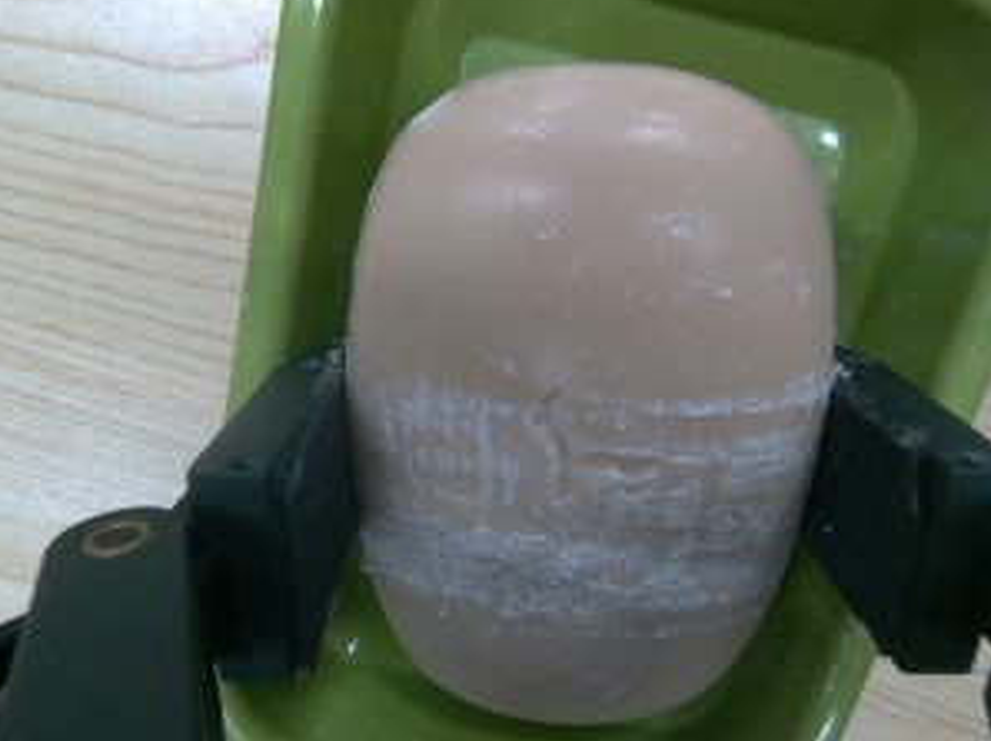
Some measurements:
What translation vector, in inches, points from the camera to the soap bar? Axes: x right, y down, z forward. 0.2, -0.1, 2.8
